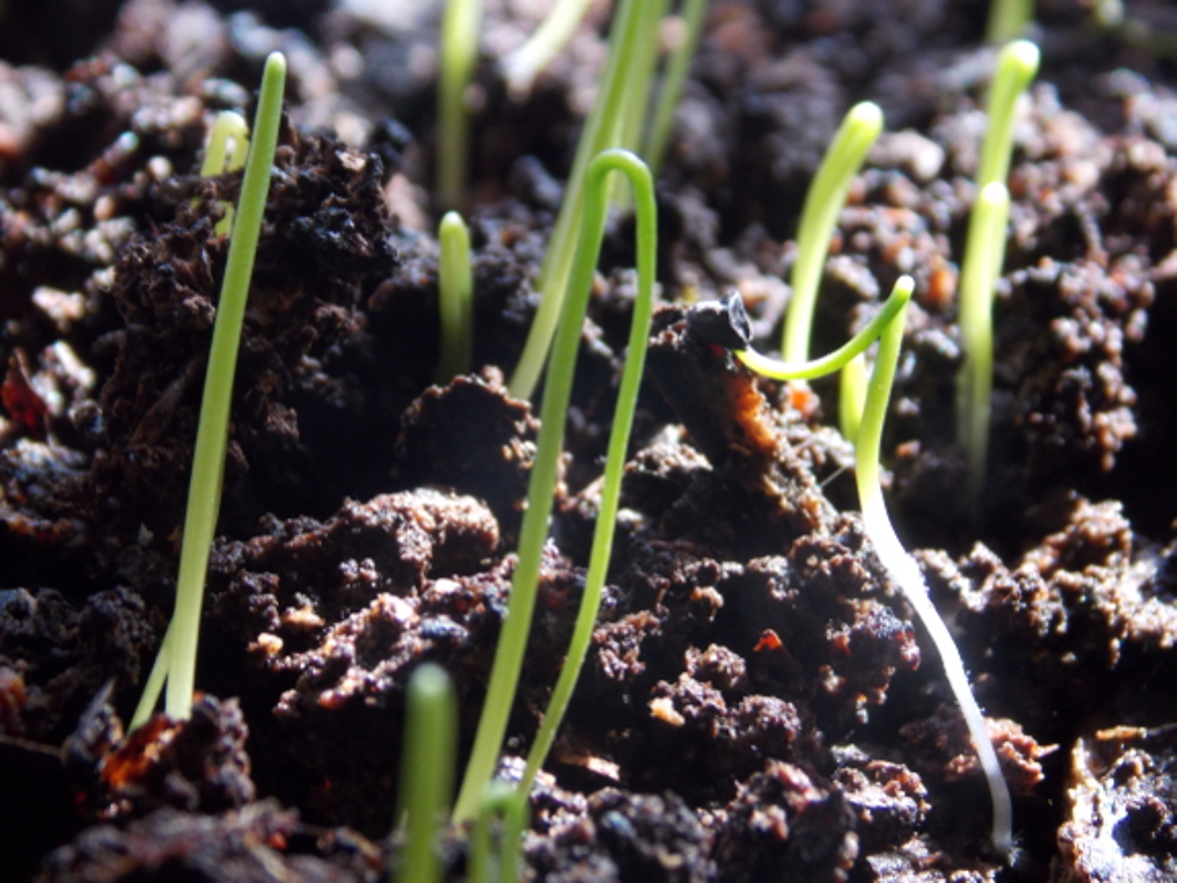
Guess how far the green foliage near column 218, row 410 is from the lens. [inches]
2.5 in.

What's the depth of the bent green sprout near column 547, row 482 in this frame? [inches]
About 2.3 in.

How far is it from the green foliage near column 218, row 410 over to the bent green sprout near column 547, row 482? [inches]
I'd say 0.7 in.

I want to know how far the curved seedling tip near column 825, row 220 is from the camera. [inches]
The depth is 3.4 in.

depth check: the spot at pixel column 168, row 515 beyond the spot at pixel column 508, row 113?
nope

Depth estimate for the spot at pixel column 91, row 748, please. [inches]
Estimated at 2.4 in.

